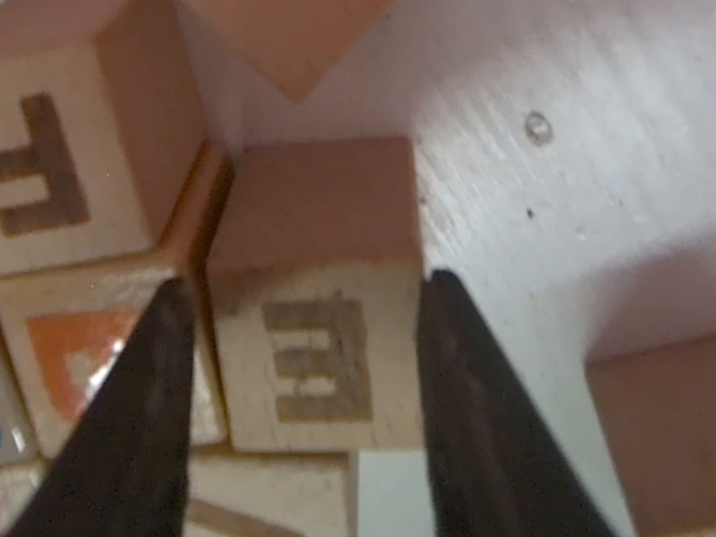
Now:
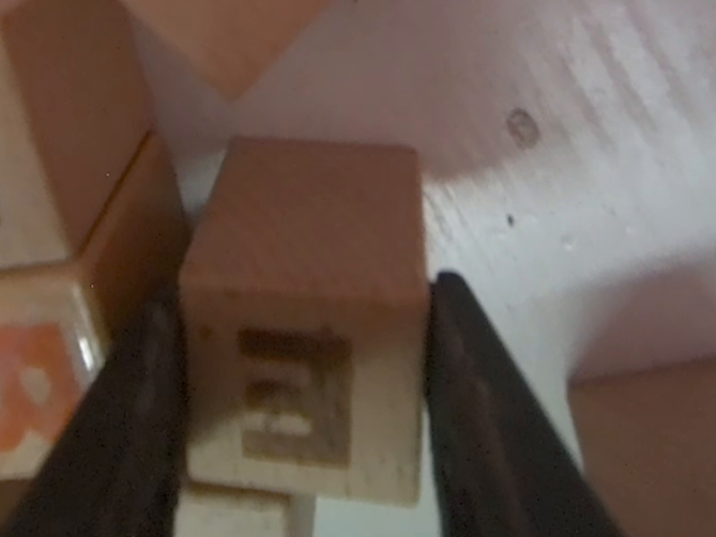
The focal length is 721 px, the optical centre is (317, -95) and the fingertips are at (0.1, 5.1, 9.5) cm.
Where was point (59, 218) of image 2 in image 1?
[143, 213]
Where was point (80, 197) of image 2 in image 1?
[159, 194]
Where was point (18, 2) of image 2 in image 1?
[107, 23]
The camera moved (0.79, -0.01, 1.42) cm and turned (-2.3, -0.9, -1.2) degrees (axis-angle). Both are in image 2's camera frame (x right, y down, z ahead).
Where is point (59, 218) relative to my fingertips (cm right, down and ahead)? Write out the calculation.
Match in image 1: (143, 213)
Lens distortion: small
Corrected for the turn = (143, 213) rotated by (2.3, 0.9, 1.2) degrees = (152, 175)
Shift in x = 152 − 59 = 93 px
Pixels from centre = 152 − 317 = -165 px
Depth = (focal length × move right − pixels from centre × move ahead) / shift = (721 × 0.79 − (-165) × 1.42) / 93 = (569.59 − (-234.3)) / 93 = 803.89 / 93 = 8.6 cm
Right of the camera ≈ -3.1 cm
Down from the camera ≈ 3.5 cm
Offset = (right, down, depth) − fingertips = (-3.1, 3.5, 8.6) − (0.1, 5.1, 9.5) = (-3.2, -1.6, -0.9) cm
Between the fingers? maybe
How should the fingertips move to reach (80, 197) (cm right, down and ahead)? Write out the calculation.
Match in image 1: (159, 194)
Lens distortion: small
Corrected for the turn = (159, 194) rotated by (2.3, 0.9, 1.2) degrees = (167, 157)
Shift in x = 167 − 80 = 87 px
Pixels from centre = 167 − 317 = -150 px
Depth = (focal length × move right − pixels from centre × move ahead) / shift = (721 × 0.79 − (-150) × 1.42) / 87 = (569.59 − (-213)) / 87 = 782.59 / 87 = 9.0 cm
Right of the camera ≈ -3.0 cm
Down from the camera ≈ 3.4 cm
Offset = (right, down, depth) − fingertips = (-3.0, 3.4, 9.0) − (0.1, 5.1, 9.5) = (-3.1, -1.7, -0.5) cm
Between the fingers? maybe
